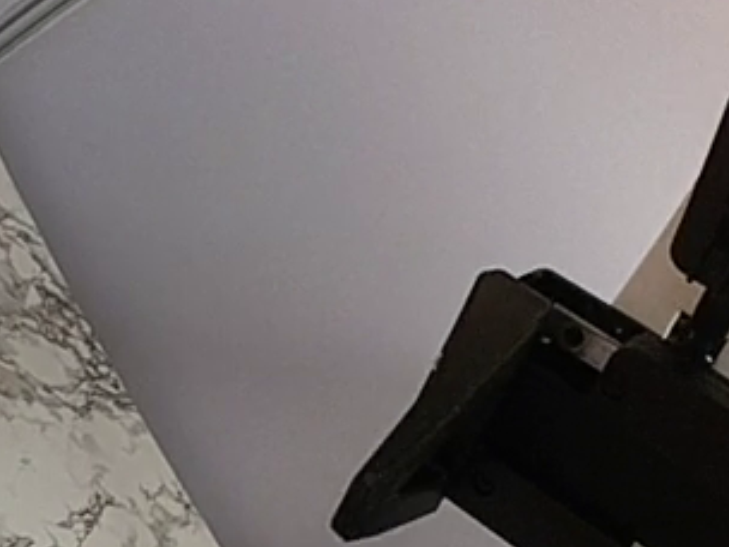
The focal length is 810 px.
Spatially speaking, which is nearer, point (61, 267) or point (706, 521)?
point (706, 521)

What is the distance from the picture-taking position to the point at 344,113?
2.692ft

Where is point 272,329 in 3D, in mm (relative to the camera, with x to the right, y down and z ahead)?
(-92, 56, 804)

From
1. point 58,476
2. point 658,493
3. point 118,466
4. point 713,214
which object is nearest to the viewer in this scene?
point 713,214

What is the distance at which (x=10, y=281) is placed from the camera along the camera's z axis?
651mm

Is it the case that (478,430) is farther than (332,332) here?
No

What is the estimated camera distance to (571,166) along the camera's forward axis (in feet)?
2.63

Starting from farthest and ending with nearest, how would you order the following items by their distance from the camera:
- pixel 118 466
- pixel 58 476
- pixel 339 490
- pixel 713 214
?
pixel 339 490, pixel 118 466, pixel 58 476, pixel 713 214

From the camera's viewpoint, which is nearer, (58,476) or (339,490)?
(58,476)

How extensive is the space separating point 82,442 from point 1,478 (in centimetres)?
14.0

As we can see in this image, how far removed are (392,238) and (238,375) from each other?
0.20 meters

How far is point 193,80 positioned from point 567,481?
714 mm

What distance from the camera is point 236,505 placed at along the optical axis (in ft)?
2.58

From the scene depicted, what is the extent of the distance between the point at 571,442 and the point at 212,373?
2.062ft

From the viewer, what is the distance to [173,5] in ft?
2.77

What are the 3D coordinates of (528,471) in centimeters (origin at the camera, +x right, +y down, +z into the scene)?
(4.6, 5.4, 21.5)

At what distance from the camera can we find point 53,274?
748 mm

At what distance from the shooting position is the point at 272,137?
822 mm

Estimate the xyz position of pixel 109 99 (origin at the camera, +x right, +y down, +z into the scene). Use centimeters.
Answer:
(-27.5, -19.1, 83.7)

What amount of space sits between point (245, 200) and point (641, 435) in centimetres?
66.0

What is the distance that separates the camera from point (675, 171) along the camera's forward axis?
793 mm

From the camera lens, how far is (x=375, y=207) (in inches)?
31.91

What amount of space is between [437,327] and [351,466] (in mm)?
162
